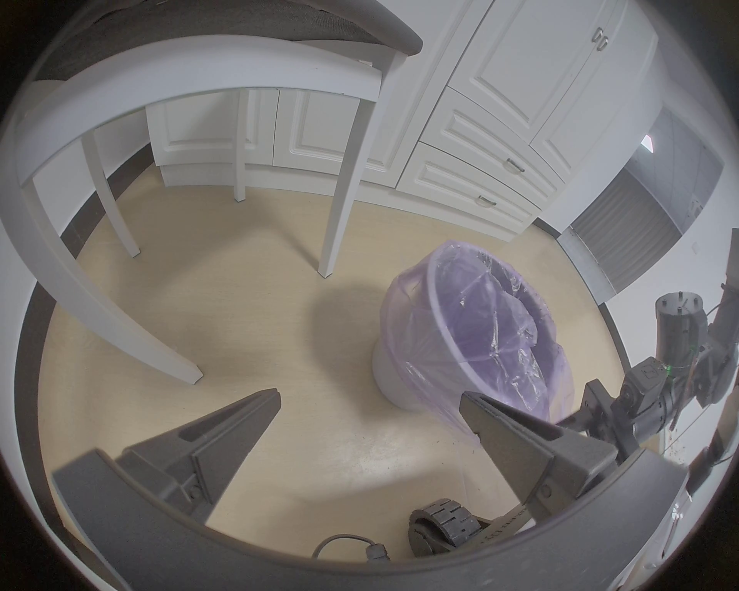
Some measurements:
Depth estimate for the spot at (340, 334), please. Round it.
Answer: Its depth is about 15 inches.
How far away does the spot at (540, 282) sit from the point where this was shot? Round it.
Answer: About 35 inches from the camera.
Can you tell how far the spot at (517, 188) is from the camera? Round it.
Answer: Estimated at 25 inches.
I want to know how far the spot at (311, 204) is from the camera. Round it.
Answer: 23 inches from the camera.
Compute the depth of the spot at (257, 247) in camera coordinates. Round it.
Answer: Roughly 17 inches.
